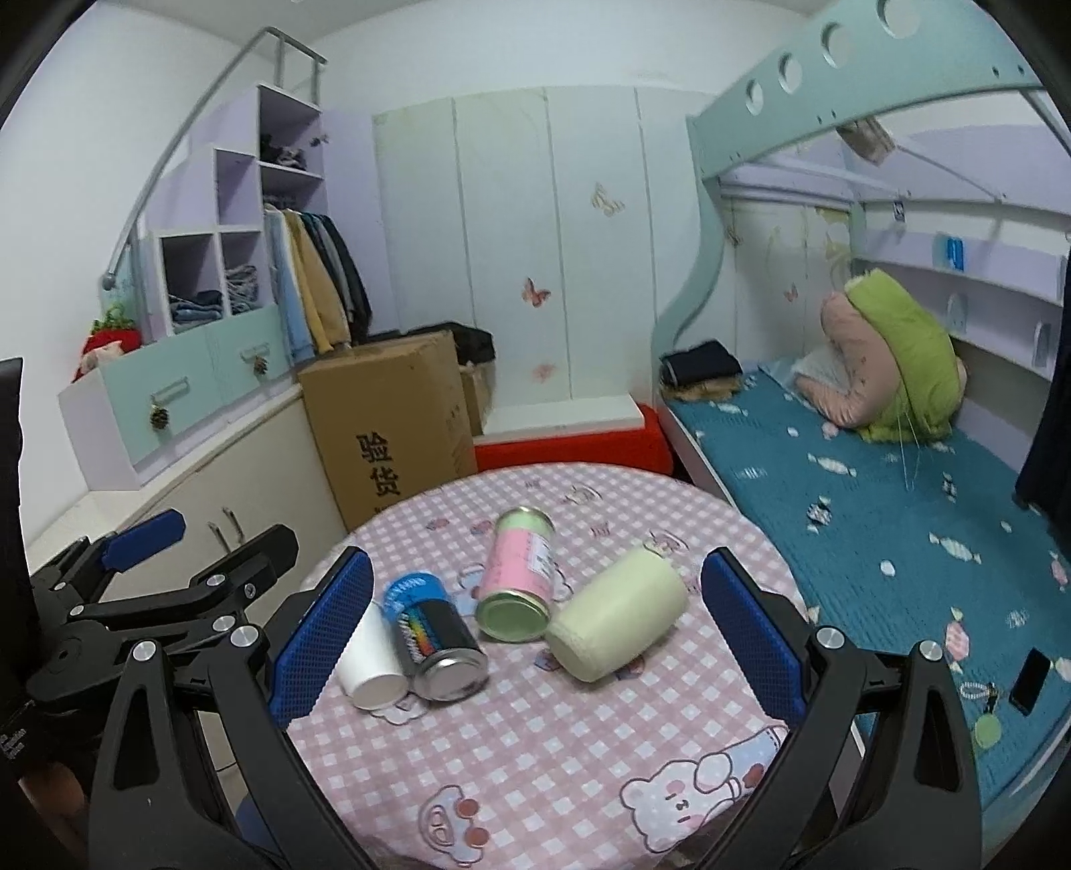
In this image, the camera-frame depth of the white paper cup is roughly 26.7cm.
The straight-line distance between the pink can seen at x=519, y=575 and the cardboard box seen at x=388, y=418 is 92.1cm.
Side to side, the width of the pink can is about 6.3cm.
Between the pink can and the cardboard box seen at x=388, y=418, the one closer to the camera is the pink can.
